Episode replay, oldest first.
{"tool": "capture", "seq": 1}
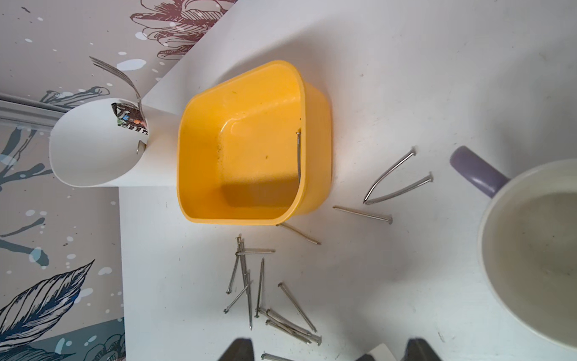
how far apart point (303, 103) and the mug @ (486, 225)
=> The distance from point (303, 103) to the mug @ (486, 225) is 19.7 centimeters.
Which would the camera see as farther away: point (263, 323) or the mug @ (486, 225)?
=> Ranking point (263, 323) and the mug @ (486, 225) by depth, the farther comes out as point (263, 323).
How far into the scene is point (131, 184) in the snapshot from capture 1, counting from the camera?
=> From the look of it, point (131, 184) in the snapshot from capture 1 is 44.4 centimeters from the camera.
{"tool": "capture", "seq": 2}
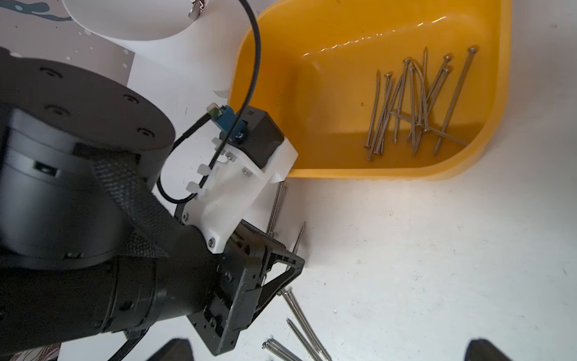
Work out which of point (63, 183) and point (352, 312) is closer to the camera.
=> Measured from the camera, the closer of point (63, 183) and point (352, 312) is point (63, 183).
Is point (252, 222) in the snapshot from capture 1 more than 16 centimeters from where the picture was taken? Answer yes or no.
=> yes
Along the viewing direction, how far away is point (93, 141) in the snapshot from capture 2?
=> The camera sees point (93, 141) in the snapshot from capture 2 at a depth of 10.3 centimeters.
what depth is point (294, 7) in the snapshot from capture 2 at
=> The range from the camera to point (294, 7) in the snapshot from capture 2 is 28.3 centimeters.
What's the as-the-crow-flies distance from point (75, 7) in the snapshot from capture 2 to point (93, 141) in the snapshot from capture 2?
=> Going straight from point (75, 7) in the snapshot from capture 2 to point (93, 141) in the snapshot from capture 2 covers 28.0 centimeters.
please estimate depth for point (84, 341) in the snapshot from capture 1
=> Point (84, 341) in the snapshot from capture 1 appears at a camera distance of 70.5 centimeters.
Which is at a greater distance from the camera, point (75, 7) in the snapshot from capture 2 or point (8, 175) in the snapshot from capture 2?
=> Of point (75, 7) in the snapshot from capture 2 and point (8, 175) in the snapshot from capture 2, the camera is farther from point (75, 7) in the snapshot from capture 2.
